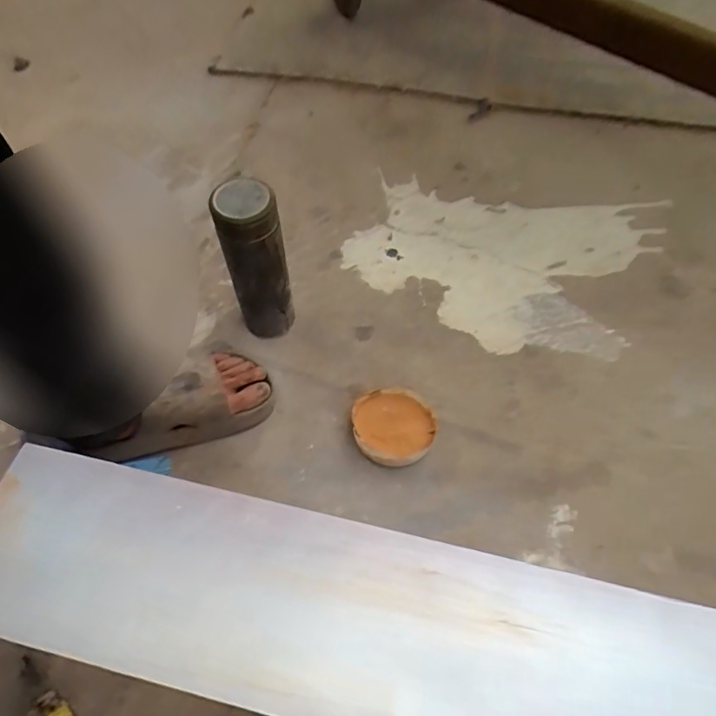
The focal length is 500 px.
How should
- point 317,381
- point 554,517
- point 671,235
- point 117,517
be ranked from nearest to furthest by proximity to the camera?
1. point 117,517
2. point 554,517
3. point 317,381
4. point 671,235

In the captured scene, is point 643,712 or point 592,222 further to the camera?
point 592,222

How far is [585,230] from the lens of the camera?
74.2 cm

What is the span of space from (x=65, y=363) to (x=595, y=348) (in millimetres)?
606

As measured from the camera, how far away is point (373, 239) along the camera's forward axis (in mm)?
775

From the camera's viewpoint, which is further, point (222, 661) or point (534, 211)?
point (534, 211)

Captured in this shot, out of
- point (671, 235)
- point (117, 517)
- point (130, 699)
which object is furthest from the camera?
point (671, 235)

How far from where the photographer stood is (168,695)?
1.549 feet

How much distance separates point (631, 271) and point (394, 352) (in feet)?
1.208

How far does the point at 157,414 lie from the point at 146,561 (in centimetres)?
21.0

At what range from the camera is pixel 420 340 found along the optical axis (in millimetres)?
674

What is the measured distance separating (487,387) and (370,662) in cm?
38.8

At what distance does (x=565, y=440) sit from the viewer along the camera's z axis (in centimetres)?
59.3

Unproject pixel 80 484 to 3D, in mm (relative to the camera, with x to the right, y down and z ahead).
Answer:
(-206, 94, 367)

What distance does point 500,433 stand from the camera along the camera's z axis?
23.70 inches

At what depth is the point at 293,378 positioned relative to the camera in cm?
65.1

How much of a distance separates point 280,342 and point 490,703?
480mm

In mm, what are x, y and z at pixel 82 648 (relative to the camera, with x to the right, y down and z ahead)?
(-173, 183, 312)

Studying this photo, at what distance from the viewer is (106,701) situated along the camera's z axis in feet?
1.521

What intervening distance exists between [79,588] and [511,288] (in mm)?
613

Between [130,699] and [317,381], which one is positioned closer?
[130,699]

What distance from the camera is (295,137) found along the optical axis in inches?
36.40

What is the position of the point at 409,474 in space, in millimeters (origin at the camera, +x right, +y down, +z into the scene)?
(60, 136, 579)
